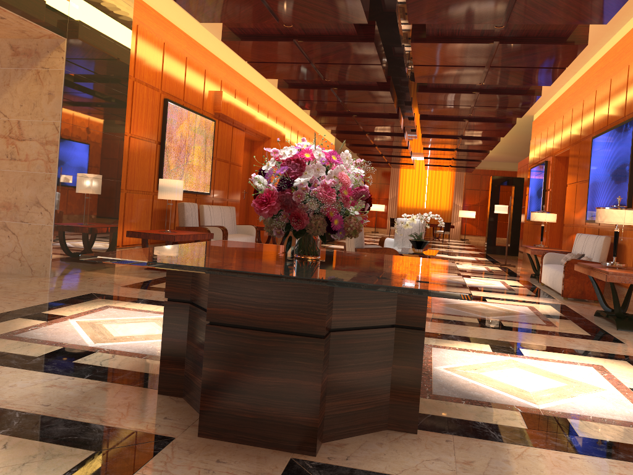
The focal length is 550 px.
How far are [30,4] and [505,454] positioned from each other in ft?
19.6

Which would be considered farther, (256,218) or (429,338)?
(256,218)

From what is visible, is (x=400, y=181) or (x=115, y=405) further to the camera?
(x=400, y=181)

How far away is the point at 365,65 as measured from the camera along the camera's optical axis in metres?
8.49

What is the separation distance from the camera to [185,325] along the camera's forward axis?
279 centimetres

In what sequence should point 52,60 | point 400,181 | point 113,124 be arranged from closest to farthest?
point 52,60, point 113,124, point 400,181

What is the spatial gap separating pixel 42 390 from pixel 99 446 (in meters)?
0.76

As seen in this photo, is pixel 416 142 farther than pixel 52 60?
Yes

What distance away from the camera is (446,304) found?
6.48 metres

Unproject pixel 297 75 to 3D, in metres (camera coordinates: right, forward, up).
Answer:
(-0.33, 9.44, 2.41)

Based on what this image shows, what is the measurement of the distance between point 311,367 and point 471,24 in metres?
5.60

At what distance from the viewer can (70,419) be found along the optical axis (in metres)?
2.43

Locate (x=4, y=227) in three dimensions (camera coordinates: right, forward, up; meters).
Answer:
(-3.66, 6.42, -0.14)

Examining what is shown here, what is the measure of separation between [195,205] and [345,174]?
22.2 ft

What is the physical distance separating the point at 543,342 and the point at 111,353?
11.5ft

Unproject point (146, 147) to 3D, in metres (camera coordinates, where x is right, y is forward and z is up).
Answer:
(-2.57, 8.26, 1.03)

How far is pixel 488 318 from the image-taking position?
5.74m

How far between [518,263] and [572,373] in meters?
10.9

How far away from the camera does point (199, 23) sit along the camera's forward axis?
9.83m

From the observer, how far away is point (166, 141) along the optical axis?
28.7 ft

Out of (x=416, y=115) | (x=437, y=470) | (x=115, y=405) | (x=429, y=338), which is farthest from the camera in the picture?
(x=416, y=115)

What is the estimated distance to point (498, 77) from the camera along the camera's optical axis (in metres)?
8.55

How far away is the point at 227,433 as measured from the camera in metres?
2.32
